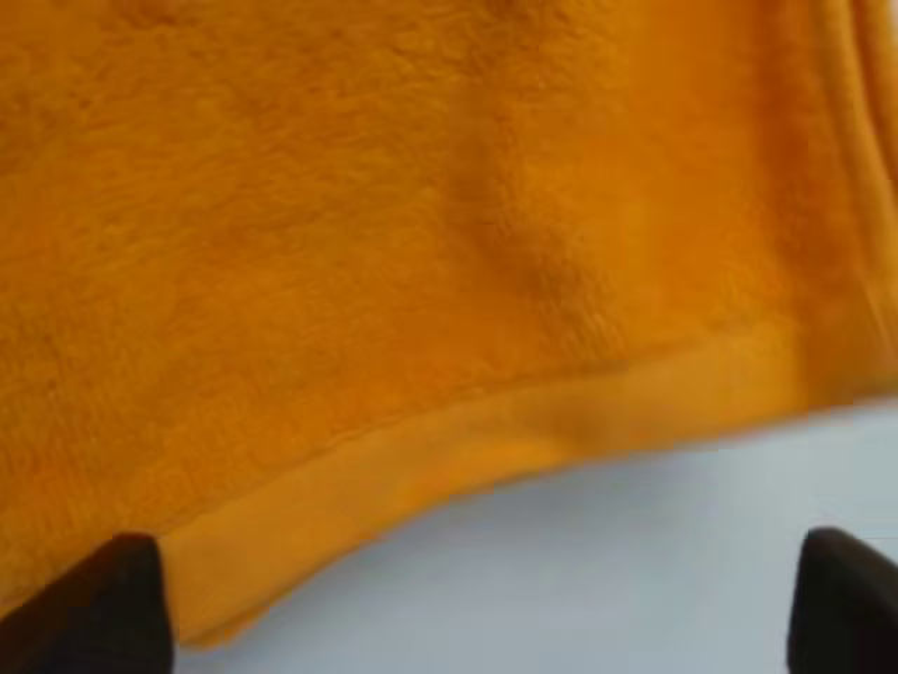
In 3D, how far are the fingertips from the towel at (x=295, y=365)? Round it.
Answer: Approximately 4 centimeters.
